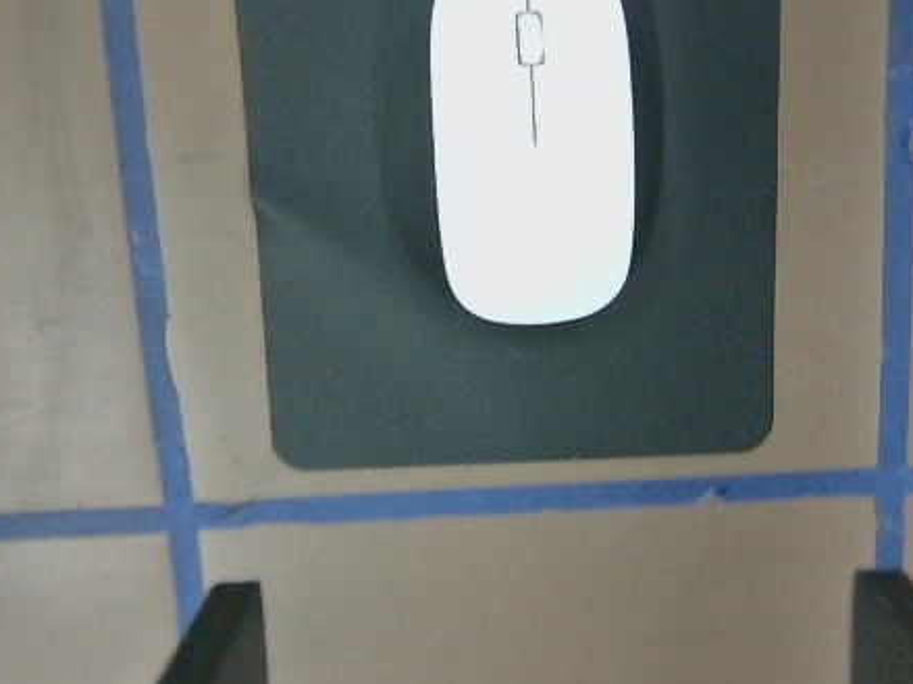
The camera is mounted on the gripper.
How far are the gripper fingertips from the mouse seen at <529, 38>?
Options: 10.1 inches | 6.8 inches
6.8 inches
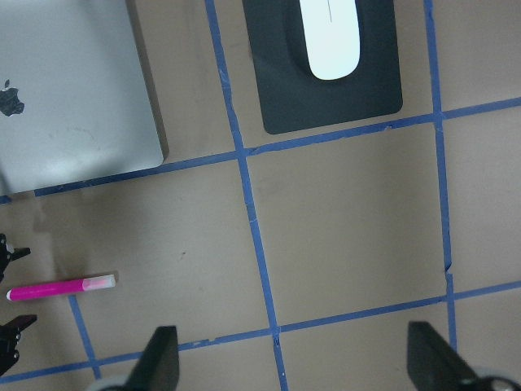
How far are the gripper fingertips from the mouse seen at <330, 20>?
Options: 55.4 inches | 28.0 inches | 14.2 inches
14.2 inches
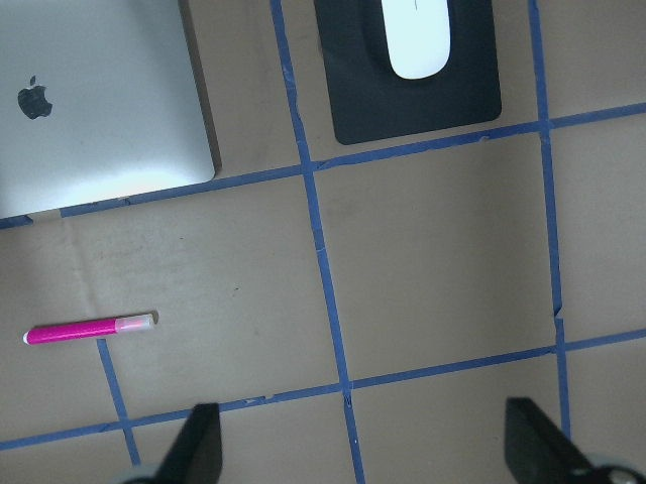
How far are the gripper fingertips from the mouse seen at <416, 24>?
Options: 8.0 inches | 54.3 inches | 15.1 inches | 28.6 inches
15.1 inches
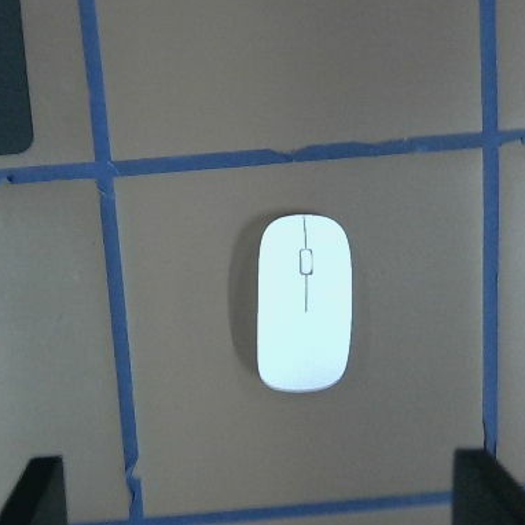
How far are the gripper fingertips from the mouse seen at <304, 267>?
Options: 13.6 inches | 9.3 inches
9.3 inches
